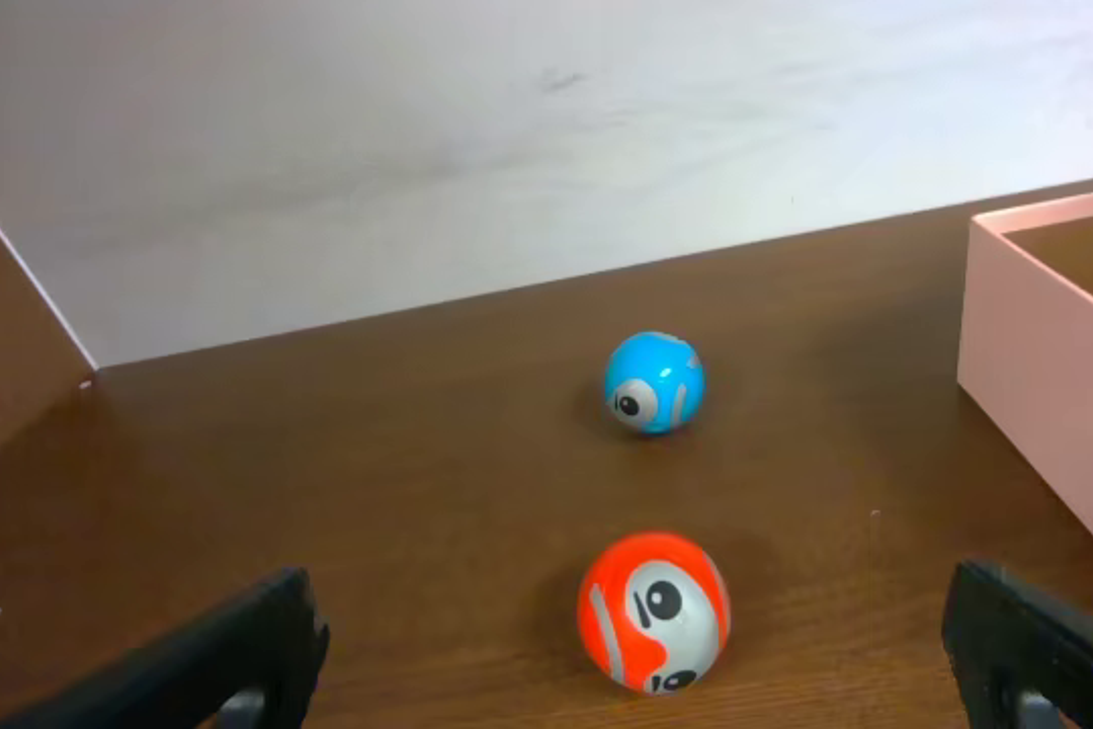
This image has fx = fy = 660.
Query: With y measured downward from the top of the image, whose center has the lower y number, the blue ball at column 652, row 373 or the orange ball at column 652, row 616? Format: JSON
Result: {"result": "the blue ball"}
Query: To make the orange ball at column 652, row 616 as far from the camera as the blue ball at column 652, row 373, which way would the orange ball at column 652, row 616 need to move, away from the camera or toward the camera? Format: JSON
Result: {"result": "away from the camera"}
Query: If the gripper traveled in a straight line from the camera to each object, which trip would be shorter, the blue ball at column 652, row 373 or the orange ball at column 652, row 616? Format: JSON
Result: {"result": "the orange ball"}
